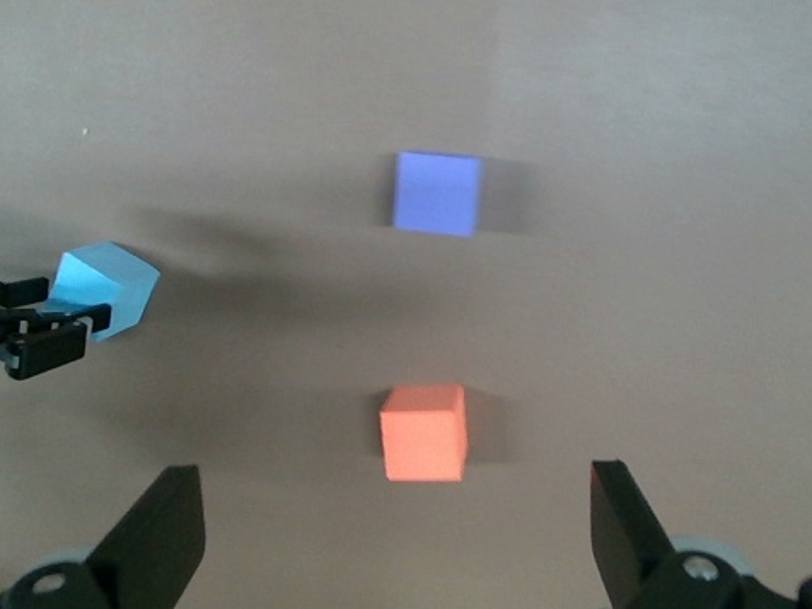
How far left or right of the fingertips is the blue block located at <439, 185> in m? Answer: Right 0.013 m.
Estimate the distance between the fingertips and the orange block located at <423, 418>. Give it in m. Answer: 0.389 m.
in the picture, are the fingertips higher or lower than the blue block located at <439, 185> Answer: Lower.
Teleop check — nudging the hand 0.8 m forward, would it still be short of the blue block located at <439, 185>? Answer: No.
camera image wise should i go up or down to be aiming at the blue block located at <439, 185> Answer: Up.
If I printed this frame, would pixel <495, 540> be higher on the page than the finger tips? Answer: No.
